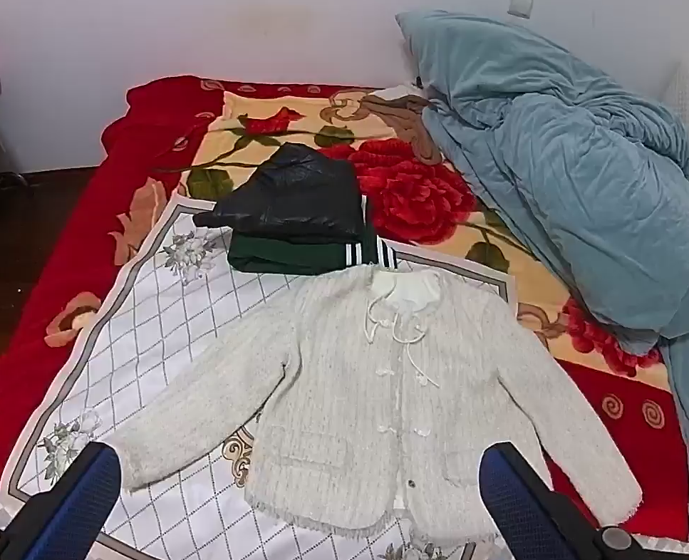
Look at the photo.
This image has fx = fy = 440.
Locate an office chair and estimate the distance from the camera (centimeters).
not found
From where this photo was taken, how far away is the white tweed jacket seen at (366, 405) in centimeters?
70.7 cm
Where in the image do you see a crumpled blue duvet, and how far from the camera (in centimeters)?
(580, 177), 74.5 cm
